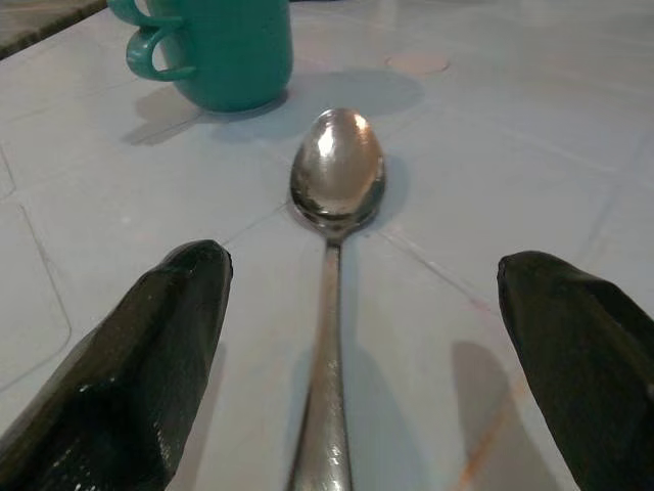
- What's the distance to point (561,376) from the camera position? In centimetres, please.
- Approximately 7.6 cm.
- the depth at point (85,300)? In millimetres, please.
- 143 mm or so.
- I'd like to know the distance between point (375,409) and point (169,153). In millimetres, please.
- Approximately 172 mm.
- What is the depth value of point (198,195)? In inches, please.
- Looks like 7.5 in.
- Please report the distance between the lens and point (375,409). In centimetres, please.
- It's 11.1 cm away.
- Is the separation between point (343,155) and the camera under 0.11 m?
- no
